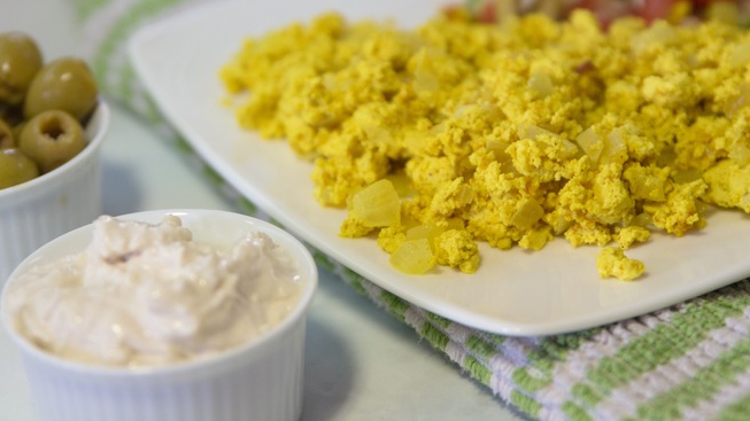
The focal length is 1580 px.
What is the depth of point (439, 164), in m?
0.39
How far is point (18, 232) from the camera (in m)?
0.39
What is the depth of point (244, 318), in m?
0.34
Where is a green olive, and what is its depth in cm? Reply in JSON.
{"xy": [62, 88], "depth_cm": 40.8}
